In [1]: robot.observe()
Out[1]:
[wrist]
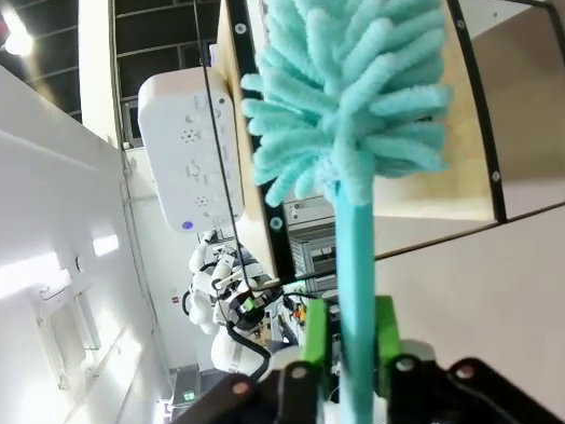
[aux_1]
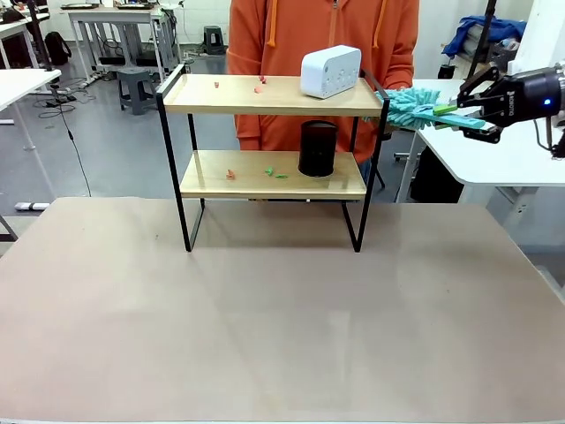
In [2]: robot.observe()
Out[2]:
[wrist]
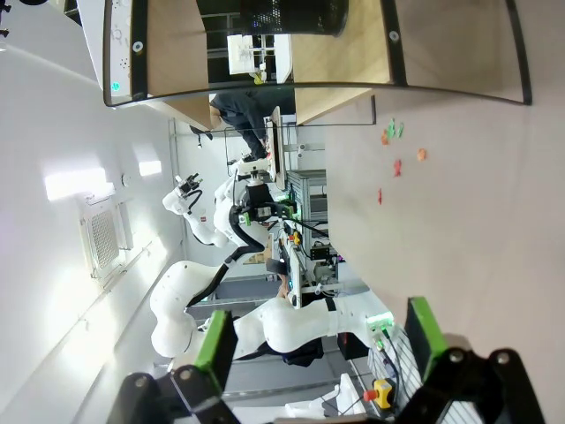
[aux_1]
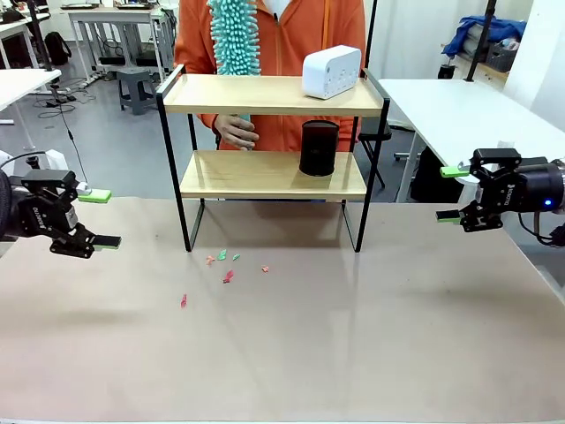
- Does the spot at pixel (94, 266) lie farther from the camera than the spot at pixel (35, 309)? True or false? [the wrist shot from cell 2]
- true
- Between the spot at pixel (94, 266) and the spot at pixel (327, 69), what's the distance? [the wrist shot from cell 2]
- roughly 3015 mm
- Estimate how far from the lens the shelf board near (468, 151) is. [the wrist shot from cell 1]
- Depth: 297 mm.
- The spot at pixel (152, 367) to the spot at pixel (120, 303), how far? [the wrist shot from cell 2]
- I get 1154 mm.
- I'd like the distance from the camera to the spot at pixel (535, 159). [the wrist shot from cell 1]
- Its depth is about 382 mm.
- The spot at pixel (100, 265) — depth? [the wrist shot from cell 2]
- Around 2806 mm.
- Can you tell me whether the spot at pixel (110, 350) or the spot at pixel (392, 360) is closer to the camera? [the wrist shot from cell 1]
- The spot at pixel (392, 360).
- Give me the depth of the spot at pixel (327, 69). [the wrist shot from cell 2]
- Roughly 344 mm.
